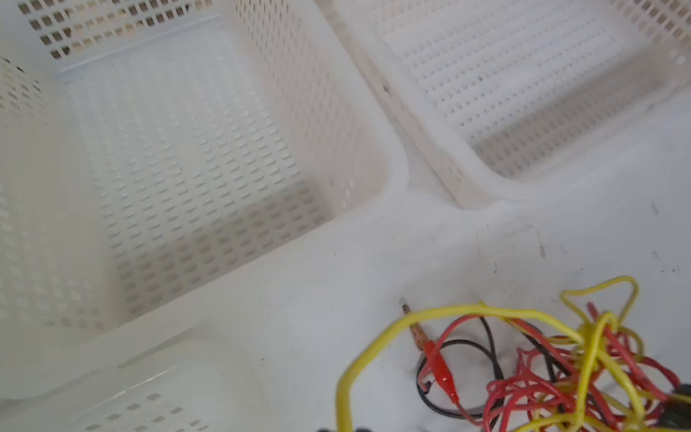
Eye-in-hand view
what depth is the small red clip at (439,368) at 29.7 centimeters
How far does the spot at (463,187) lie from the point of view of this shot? 31.3 centimeters
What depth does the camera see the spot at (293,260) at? 22.5 centimeters
